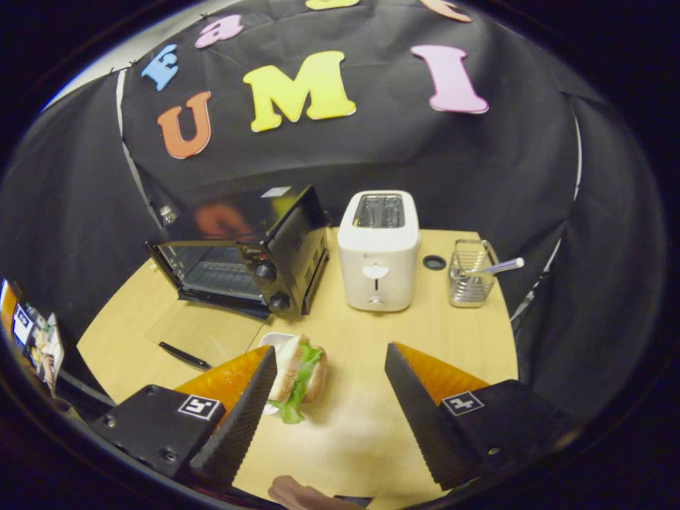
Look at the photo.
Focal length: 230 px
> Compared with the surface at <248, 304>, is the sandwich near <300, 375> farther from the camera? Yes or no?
no
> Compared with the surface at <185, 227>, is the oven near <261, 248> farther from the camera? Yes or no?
no
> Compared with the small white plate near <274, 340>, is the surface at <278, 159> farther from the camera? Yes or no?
yes
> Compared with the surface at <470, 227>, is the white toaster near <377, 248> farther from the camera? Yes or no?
no
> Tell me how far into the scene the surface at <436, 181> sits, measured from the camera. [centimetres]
Somewhere near 66.3 centimetres.
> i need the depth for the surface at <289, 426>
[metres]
It's about 0.227 metres away.
